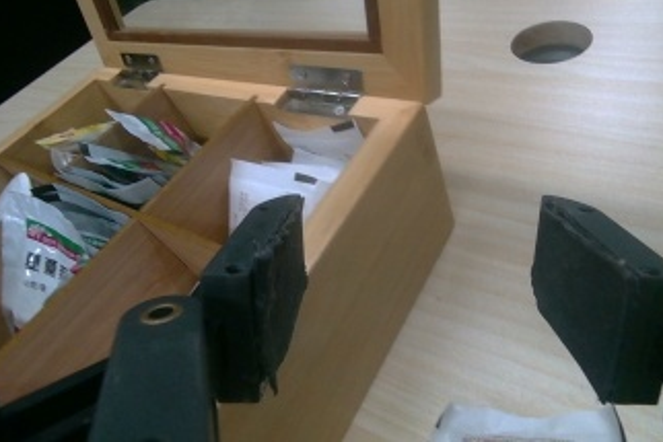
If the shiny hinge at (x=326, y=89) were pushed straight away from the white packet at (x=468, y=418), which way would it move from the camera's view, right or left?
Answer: left
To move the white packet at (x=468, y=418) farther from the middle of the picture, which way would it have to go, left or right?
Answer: right
